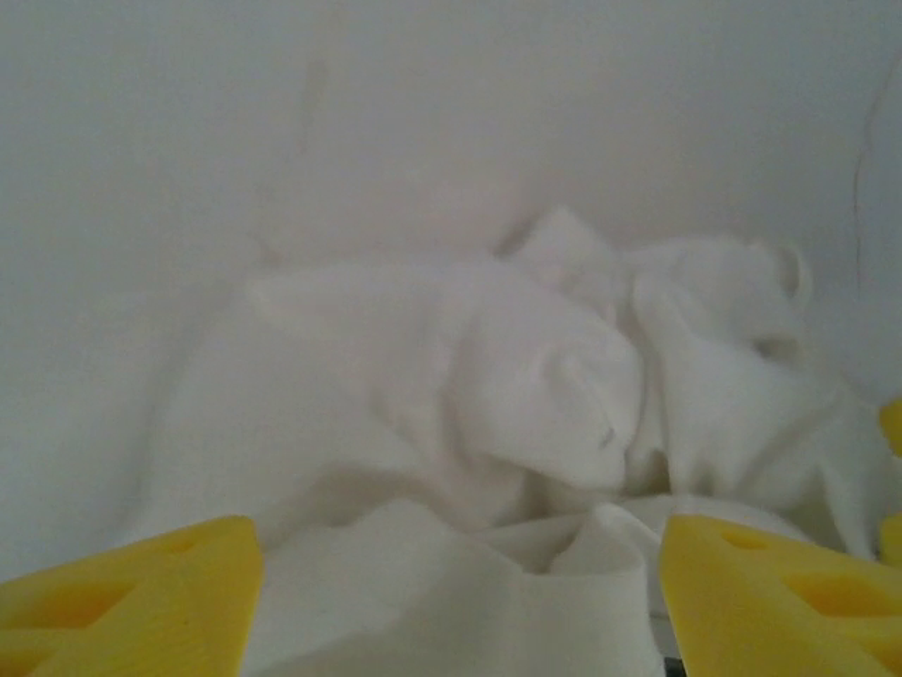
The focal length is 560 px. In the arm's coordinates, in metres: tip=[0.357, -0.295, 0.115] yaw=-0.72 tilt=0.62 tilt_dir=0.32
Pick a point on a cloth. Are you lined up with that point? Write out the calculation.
Cloth: pixel (458, 443)
Going straight down, the gripper lands at: (385, 485)
Error right in the picture: about 0.022 m
Error up in the picture: about 0.010 m
Picture right, in the arm's axes = (cos(yaw), sin(yaw)) = (cos(-0.72), sin(-0.72)) = (0.752, -0.659)
Picture up, in the arm's axes = (-sin(yaw), cos(yaw)) = (0.659, 0.752)
Move = error right * picture right + error up * picture up = 0.022 * (0.752, -0.659) + 0.010 * (0.659, 0.752) = (0.023, -0.007) m
Target = tip + move = (0.357, -0.295) + (0.023, -0.007) = (0.380, -0.302) m
Length of the move = sqrt(0.023^2 + (-0.007)^2) = 0.024 m
Lined up (within 0.02 m)? 0.024 >= 0.02, so no
